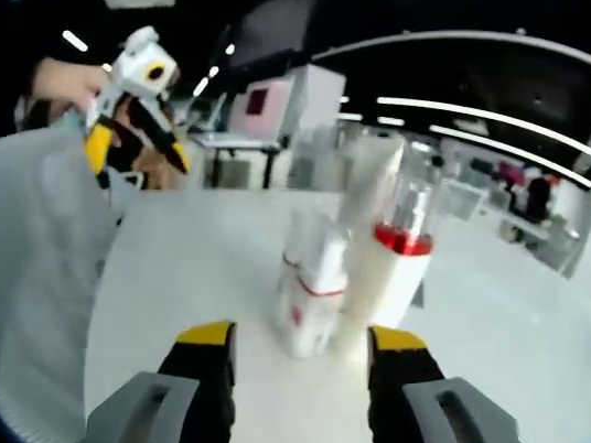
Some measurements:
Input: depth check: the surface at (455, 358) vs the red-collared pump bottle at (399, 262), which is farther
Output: surface at (455, 358)
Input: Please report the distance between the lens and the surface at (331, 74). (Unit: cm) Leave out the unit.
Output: 402.2
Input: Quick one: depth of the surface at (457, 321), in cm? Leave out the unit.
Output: 23.8
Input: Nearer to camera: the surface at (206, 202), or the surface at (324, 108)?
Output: surface at (206, 202)
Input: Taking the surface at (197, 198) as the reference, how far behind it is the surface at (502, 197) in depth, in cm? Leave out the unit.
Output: 215.2
